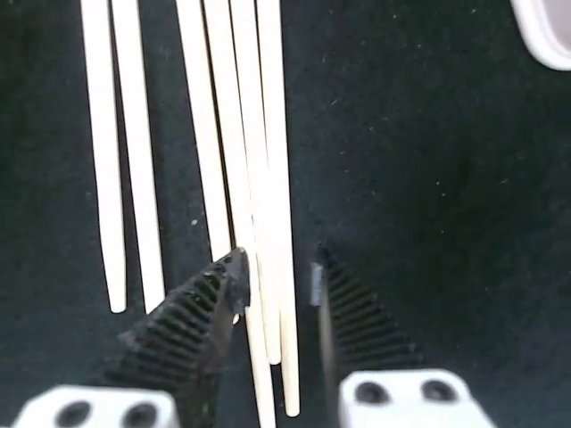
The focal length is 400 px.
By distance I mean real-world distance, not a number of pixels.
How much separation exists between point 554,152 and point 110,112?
14.0 centimetres

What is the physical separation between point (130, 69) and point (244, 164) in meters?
0.039

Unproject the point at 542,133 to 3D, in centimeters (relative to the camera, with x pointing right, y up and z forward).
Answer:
(8.6, 2.5, 13.3)

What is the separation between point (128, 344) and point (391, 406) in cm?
5.5

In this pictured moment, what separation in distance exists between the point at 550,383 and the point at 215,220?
0.495 feet

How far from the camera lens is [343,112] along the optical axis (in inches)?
4.74

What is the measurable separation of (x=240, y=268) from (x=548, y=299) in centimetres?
11.8

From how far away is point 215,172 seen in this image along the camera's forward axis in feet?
0.387

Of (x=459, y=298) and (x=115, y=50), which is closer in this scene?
(x=115, y=50)

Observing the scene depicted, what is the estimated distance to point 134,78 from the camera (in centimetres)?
10.8

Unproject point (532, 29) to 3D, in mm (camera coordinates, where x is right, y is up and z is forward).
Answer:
(74, 53, 119)

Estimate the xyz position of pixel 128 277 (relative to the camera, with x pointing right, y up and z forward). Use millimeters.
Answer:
(-46, -21, 123)

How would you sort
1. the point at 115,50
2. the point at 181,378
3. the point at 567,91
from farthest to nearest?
1. the point at 567,91
2. the point at 115,50
3. the point at 181,378

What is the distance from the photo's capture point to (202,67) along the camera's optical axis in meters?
0.110

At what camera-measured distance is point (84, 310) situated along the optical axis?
12.3 centimetres

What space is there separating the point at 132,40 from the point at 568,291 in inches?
6.72

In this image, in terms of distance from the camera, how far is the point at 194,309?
100 mm

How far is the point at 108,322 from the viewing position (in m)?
0.125

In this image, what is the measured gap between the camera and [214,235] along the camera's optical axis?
0.123m

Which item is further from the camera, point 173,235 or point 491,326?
point 491,326

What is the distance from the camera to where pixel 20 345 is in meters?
0.123

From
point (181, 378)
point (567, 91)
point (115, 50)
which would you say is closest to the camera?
point (181, 378)
